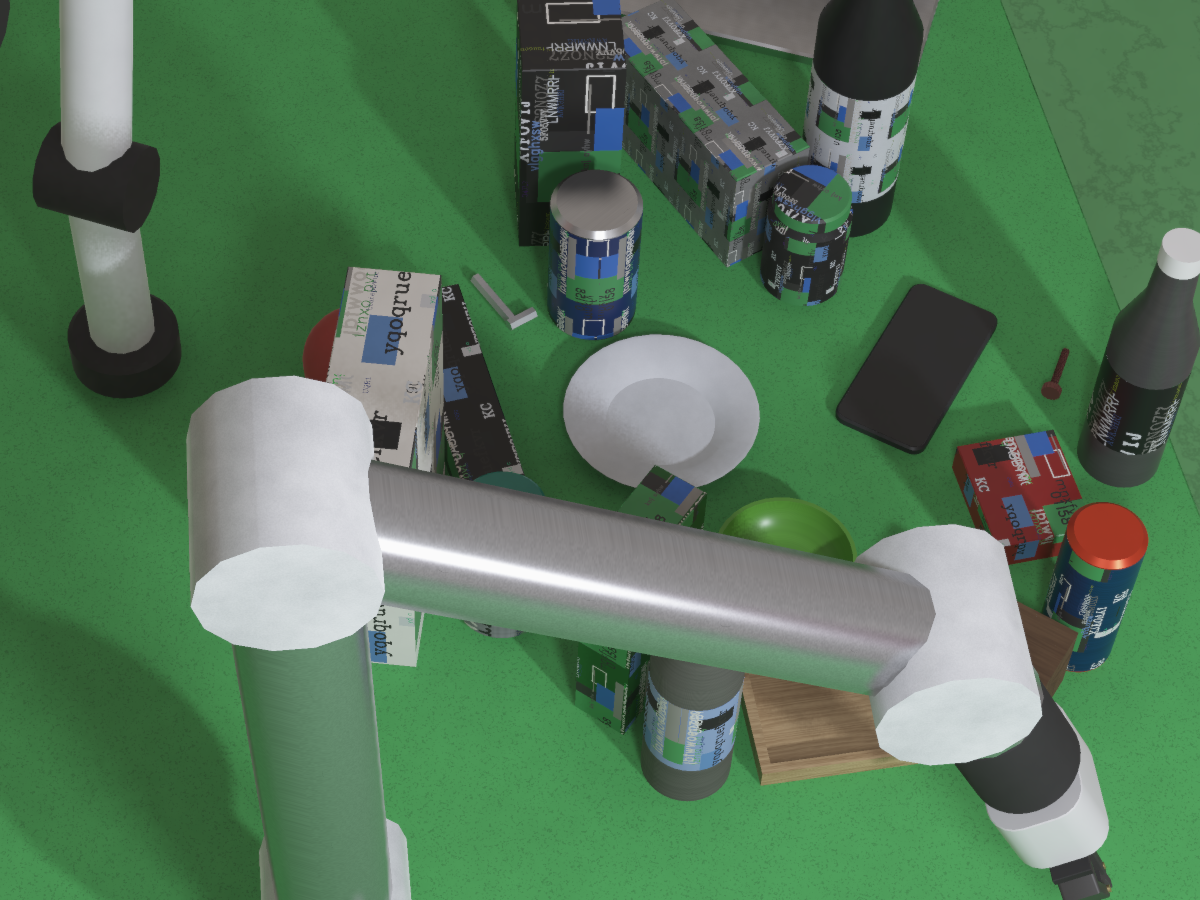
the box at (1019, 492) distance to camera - 6.3 feet
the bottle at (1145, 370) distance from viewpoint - 6.0 feet
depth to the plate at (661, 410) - 6.5 feet
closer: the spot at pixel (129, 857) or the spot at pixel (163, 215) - the spot at pixel (129, 857)
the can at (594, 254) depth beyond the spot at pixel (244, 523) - 2.3 feet
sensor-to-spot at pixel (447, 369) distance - 6.4 feet
